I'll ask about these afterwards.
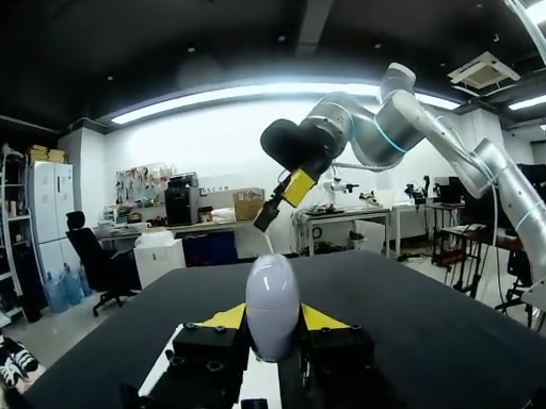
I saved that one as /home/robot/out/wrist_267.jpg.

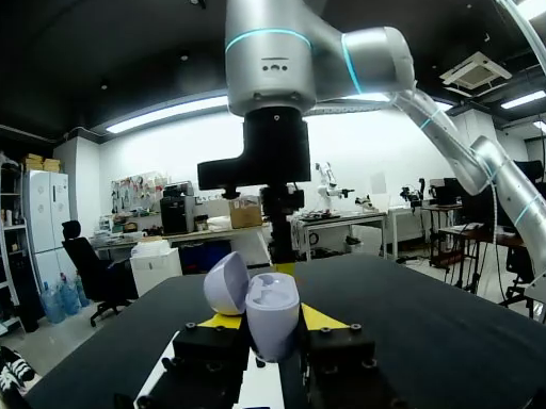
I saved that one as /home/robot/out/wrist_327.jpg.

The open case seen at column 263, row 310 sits nine centimetres from the camera.
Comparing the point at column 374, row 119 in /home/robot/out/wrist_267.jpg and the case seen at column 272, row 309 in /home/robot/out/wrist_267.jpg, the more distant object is the point at column 374, row 119 in /home/robot/out/wrist_267.jpg.
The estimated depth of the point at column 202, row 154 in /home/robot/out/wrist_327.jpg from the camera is three hundred thirteen centimetres.
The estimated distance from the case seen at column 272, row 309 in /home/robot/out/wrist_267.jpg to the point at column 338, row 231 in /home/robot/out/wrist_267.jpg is three hundred twenty-eight centimetres.
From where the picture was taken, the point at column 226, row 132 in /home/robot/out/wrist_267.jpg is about three hundred fourteen centimetres away.
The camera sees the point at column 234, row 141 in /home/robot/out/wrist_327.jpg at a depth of three hundred fifteen centimetres.
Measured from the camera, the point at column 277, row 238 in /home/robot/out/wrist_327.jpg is twenty-three centimetres away.
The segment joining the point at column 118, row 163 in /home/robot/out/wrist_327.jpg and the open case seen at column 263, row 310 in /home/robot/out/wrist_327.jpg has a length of four hundred five centimetres.
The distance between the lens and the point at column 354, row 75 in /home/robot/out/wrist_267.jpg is two hundred sixty-seven centimetres.
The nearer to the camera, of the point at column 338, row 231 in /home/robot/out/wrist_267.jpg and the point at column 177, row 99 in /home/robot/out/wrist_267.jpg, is the point at column 177, row 99 in /home/robot/out/wrist_267.jpg.
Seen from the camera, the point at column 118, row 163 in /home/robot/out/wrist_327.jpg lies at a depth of three hundred eleven centimetres.
